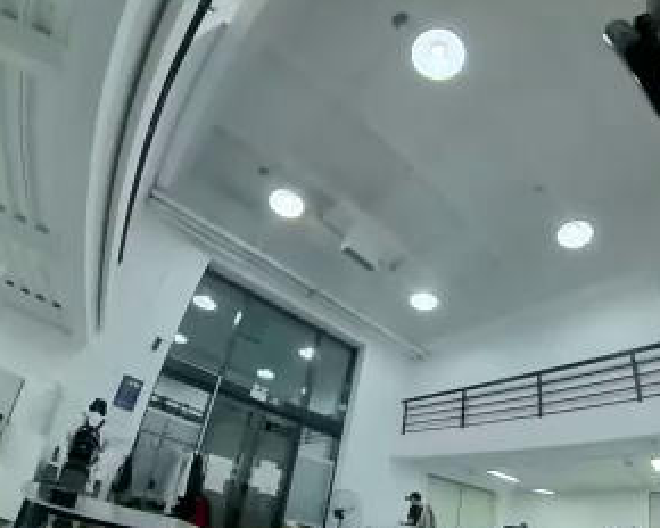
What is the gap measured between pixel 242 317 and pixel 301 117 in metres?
3.440

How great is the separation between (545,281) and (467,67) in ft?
12.851

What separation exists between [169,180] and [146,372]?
287.6 cm

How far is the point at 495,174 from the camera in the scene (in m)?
4.896

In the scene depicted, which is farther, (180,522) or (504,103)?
(504,103)

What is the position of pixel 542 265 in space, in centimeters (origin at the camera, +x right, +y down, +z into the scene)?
(373.4, -15.8, 556.4)

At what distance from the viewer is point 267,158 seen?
572.9 cm

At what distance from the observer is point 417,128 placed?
4.816 meters

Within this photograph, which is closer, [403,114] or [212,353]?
[403,114]

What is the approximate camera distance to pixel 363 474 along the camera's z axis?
18.286 ft

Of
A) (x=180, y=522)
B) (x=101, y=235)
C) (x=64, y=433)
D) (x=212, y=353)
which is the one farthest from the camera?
(x=212, y=353)

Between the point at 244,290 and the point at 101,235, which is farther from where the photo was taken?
the point at 244,290

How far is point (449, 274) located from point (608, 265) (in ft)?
9.519

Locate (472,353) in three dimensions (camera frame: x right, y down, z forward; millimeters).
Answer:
(2880, 1718, 6415)

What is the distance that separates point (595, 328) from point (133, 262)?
24.402 ft

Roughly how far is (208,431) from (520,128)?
20.583ft

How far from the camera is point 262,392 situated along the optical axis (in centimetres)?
562.0

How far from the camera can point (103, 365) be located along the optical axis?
4191 millimetres

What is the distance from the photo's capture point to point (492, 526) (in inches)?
256.41

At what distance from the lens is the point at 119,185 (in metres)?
2.337

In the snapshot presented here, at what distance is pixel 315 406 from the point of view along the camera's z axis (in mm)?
6176

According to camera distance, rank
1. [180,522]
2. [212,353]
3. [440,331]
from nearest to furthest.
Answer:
1. [180,522]
2. [212,353]
3. [440,331]

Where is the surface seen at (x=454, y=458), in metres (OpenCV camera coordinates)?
(2.237, 3.422, 5.217)
